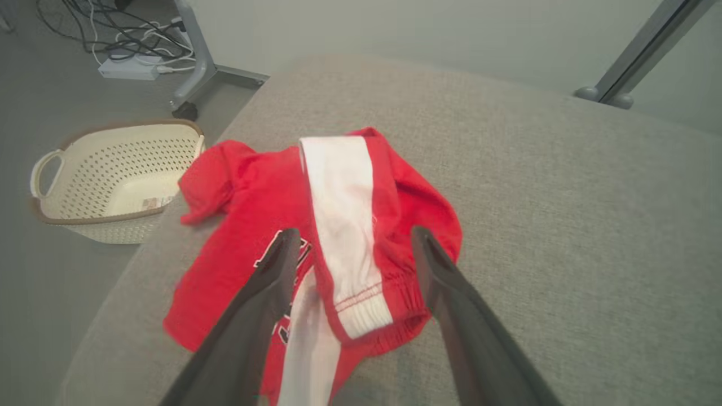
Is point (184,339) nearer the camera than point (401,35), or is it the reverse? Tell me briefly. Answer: Point (184,339), by the look of it.
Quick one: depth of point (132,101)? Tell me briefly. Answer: I'd estimate 87.6 cm.
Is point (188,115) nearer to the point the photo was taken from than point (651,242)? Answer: No.
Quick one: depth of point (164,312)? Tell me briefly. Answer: 18.1 cm, roughly.
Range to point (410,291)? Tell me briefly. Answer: Looks like 12.0 cm.
